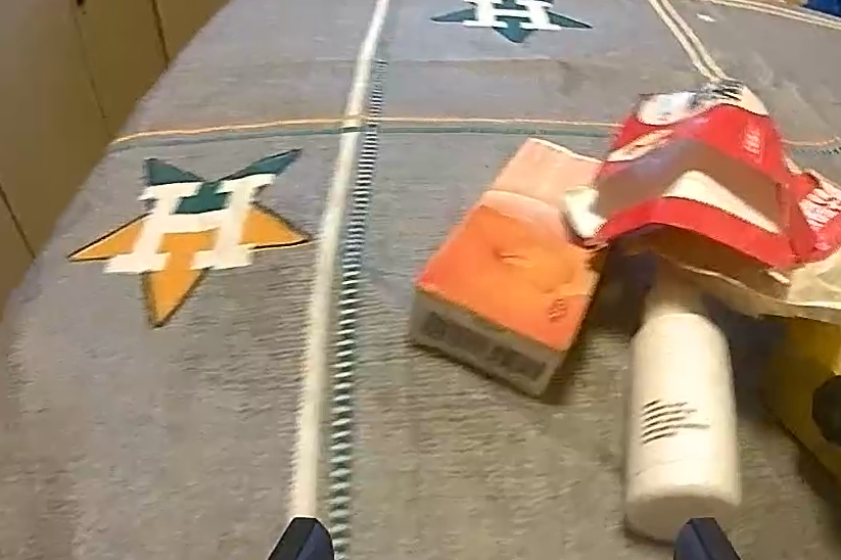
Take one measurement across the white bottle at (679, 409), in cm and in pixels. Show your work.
True span ≈ 3.0 cm
Edge pixels: (626, 408), (736, 412)
Span in pixels = √((736 − 626)² + (412 − 408)²) = 110 px
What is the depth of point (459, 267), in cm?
18.3
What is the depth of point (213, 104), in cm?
28.8
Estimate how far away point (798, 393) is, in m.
0.177
